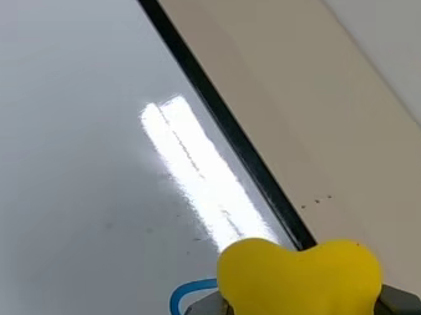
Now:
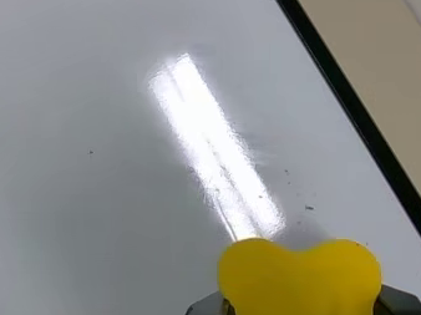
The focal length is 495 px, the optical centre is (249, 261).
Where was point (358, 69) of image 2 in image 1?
[242, 112]
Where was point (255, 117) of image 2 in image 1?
[145, 161]
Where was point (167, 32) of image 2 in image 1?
[62, 85]
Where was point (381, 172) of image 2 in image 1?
[265, 207]
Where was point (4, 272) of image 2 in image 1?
out of view
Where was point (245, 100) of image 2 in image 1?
[136, 145]
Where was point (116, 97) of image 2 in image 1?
[13, 147]
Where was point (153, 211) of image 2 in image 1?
[48, 252]
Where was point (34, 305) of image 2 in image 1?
out of view
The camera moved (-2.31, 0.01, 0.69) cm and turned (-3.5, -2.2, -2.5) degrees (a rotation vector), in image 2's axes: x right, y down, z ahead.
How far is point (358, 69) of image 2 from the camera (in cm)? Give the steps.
Match in image 1: (242, 112)
Lens distortion: small
With the camera's turn undone = (242, 112) rotated by (3.5, 2.2, 2.5) degrees = (268, 79)
Disparity in x = 268 - 358 = -90 px
Pixels from centre = 268 - 249 = 19 px
Depth = (focal length * move right - pixels from centre * move ahead) / disparity = (495 * (-2.31) - 19 * 0.69) / (-90) = (-1143.45 - 13.11) / (-90) = -1156.56 / (-90) = 12.9 cm
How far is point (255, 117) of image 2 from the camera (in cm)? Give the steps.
Match in image 1: (145, 161)
Lens distortion: small
With the camera's turn undone = (145, 161) rotated by (3.5, 2.2, 2.5) degrees = (168, 126)
Disparity in x = 168 - 255 = -87 px
Pixels from centre = 168 - 249 = -81 px
Depth = (focal length * move right - pixels from centre * move ahead) / disparity = (495 * (-2.31) - (-81) * 0.69) / (-87) = (-1143.45 - (-55.89)) / (-87) = -1087.56 / (-87) = 12.5 cm
